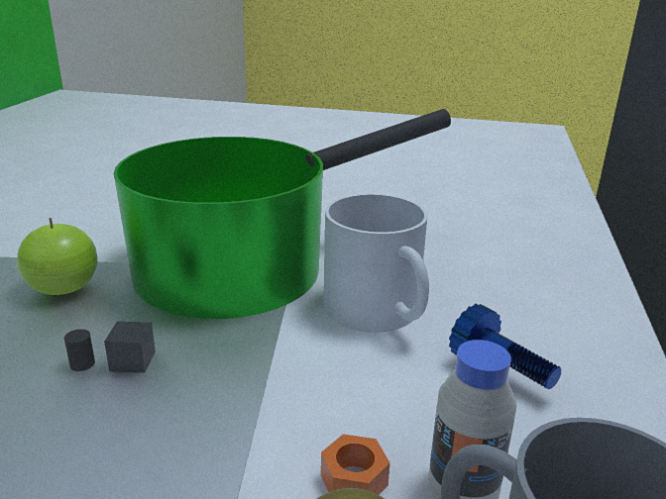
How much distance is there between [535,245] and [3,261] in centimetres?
59.3

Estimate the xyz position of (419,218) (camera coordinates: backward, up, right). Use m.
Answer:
(-0.573, 0.029, 0.080)

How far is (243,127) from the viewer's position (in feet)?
3.814

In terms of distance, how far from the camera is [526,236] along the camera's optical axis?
754 mm

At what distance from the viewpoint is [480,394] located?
35.3 centimetres

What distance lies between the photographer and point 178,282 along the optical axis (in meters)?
0.558

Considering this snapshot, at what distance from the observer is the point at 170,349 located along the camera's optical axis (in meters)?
0.527

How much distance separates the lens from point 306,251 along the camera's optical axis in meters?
0.596

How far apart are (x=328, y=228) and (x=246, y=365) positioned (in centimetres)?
13.7

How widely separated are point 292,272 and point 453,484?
300 millimetres

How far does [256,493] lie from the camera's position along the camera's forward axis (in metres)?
0.395

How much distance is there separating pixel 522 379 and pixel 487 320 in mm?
55

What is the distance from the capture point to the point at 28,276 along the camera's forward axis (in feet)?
1.876

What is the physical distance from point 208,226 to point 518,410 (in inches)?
11.36

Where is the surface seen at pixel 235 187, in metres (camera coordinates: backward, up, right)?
(-0.719, 0.072, -0.113)

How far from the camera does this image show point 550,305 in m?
0.610

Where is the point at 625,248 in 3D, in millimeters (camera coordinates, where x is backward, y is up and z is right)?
(-1018, 2, 475)
